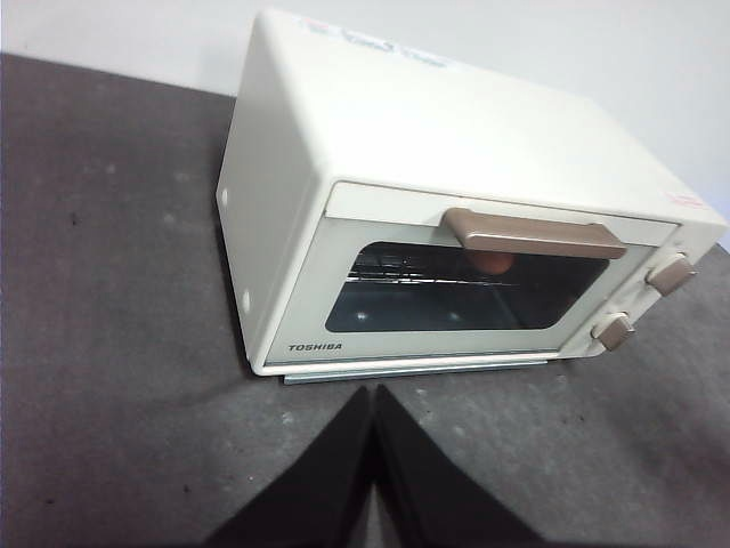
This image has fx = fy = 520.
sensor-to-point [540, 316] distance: 449 mm
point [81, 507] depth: 295 mm
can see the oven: Yes
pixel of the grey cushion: Not in this picture
